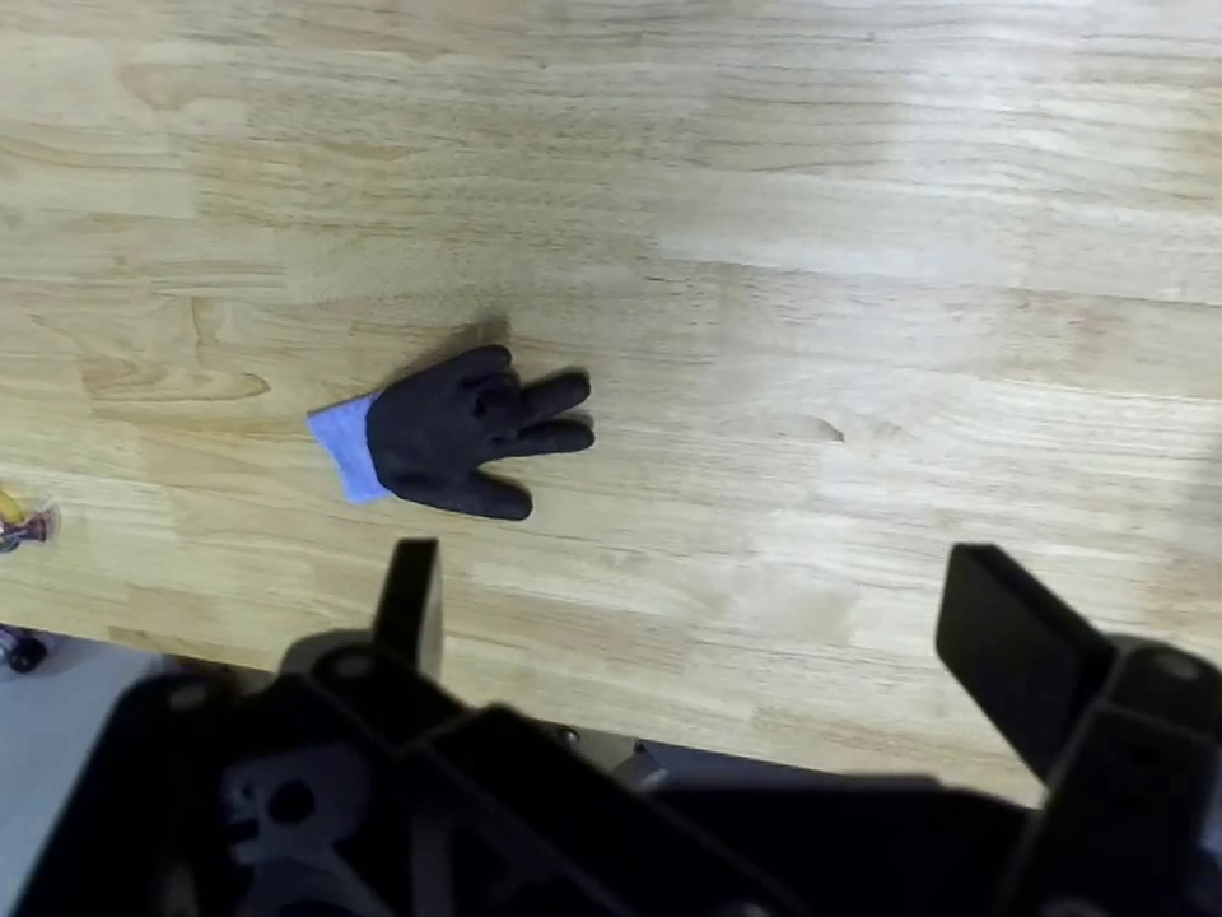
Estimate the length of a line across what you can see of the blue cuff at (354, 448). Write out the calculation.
Actual size ≈ 7.3 cm
Edges: (339, 404), (372, 501)
Size in the image = sqrt((372 - 339)^2 + (501 - 404)^2) = 102 px
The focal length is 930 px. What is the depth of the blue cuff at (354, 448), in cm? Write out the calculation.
Depth = focal length * actual size / size in the image = 930 * 7.3 / 102 = 66.6 cm
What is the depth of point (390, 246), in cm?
56.1
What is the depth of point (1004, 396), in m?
0.52
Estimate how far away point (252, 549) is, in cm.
71.1
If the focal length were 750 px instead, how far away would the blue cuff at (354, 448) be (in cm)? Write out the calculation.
Depth = focal length * actual size / size in the image = 750 * 7.3 / 102 = 53.7 cm
